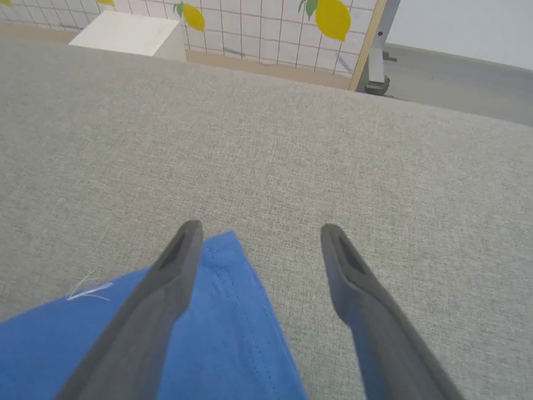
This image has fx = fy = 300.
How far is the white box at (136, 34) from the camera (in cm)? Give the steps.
Real span ≈ 24.3 cm
Opposite edges: (86, 27), (183, 41)
Span in the image = √((183 - 86)² + (41 - 27)²) = 98 px
Distance = focal length × real span / span in the image = 300 × 24.3 / 98 = 74.4 cm
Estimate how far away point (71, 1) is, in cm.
78.9
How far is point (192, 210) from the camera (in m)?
0.200
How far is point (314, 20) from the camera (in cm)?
67.5
